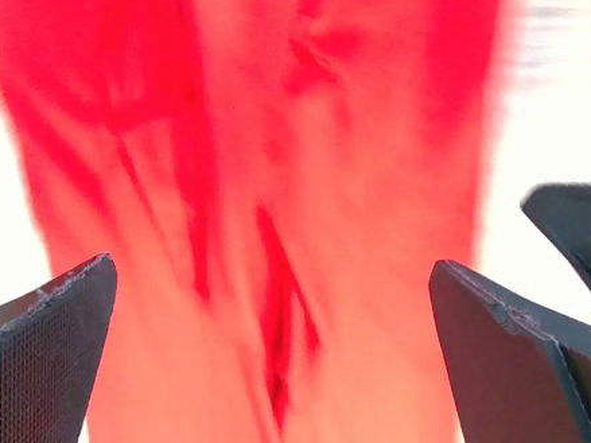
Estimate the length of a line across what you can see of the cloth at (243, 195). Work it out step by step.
Physical size ≈ 25.8 cm
Edge pixels: (31, 195), (477, 195)
Size in pixels = 477 - 31 = 446 px
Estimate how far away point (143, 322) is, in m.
0.286
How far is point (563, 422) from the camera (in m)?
0.078
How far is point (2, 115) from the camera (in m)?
0.243
